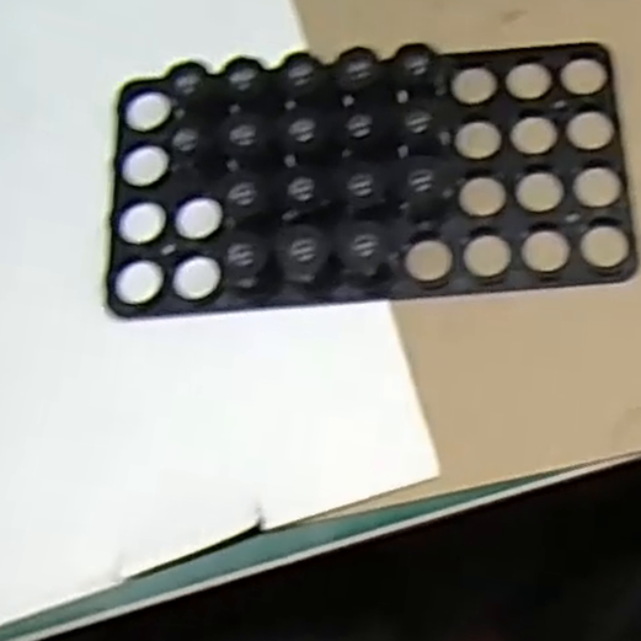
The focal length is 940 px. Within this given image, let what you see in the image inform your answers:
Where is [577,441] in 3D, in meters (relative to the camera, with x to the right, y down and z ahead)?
(0.091, 0.042, 0.322)

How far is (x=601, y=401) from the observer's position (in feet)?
1.06

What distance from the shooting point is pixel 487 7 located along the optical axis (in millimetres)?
373

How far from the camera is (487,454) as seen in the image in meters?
0.32

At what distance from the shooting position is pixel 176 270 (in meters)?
0.36

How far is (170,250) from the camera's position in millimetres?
363

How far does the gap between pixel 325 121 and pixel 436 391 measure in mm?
109

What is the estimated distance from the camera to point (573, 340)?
1.082 feet

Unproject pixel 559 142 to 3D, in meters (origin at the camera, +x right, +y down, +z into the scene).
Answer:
(0.092, -0.069, 0.352)

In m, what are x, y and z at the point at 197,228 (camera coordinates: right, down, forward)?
(-0.044, -0.035, 0.363)

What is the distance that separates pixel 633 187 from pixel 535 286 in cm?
5.3

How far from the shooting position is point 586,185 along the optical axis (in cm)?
34.1

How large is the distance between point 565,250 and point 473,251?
3.4 cm

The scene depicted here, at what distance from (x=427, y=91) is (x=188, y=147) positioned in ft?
0.30

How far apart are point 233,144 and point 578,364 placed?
0.15 meters

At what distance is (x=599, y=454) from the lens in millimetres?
321

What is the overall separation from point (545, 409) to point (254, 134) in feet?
0.48

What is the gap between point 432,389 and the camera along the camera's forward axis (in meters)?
0.33
